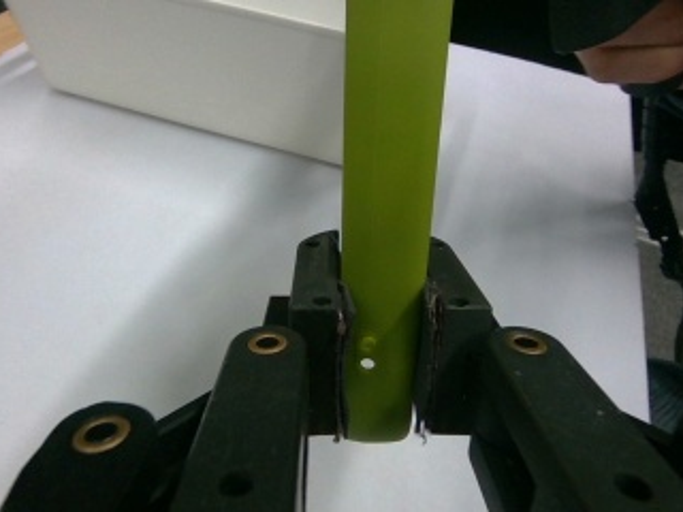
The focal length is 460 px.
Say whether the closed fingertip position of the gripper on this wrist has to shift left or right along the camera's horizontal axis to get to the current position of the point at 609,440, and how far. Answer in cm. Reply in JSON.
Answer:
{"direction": "right", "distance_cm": 2.5}

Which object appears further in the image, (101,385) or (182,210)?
(182,210)

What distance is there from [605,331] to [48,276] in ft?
0.980

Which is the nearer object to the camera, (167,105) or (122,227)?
(122,227)

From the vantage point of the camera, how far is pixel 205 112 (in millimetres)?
306

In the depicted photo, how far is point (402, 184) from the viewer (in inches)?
3.14

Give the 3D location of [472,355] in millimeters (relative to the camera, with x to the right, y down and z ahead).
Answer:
(22, 17, 80)

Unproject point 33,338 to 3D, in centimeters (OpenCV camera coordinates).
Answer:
(-14.8, 3.9, 21.6)

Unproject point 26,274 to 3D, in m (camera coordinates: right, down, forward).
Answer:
(-0.167, 0.010, 0.238)

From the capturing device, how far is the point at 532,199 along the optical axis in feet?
1.034

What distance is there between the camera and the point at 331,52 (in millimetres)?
246

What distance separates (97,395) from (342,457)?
11.2 cm

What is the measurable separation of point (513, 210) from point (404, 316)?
0.244 metres

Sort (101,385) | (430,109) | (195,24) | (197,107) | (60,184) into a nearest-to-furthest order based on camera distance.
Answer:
(430,109), (101,385), (195,24), (60,184), (197,107)

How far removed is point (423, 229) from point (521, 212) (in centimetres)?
24.7

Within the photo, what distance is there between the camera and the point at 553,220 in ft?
0.999

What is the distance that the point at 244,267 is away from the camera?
254mm

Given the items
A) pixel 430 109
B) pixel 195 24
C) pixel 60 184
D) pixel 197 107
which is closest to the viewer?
pixel 430 109

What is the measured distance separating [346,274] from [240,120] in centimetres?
24.3

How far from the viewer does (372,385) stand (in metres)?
0.092

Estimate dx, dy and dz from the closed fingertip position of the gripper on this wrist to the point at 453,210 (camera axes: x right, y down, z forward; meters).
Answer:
(0.066, -0.037, 0.186)

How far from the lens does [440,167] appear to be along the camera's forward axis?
1.070 feet

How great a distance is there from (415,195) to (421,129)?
0.011m

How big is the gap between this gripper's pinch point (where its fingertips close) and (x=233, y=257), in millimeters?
159

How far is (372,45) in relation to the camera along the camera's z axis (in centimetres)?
7.2

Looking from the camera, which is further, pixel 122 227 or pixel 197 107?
pixel 197 107

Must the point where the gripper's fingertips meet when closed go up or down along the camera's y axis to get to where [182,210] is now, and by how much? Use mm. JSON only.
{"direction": "up", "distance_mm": 35}
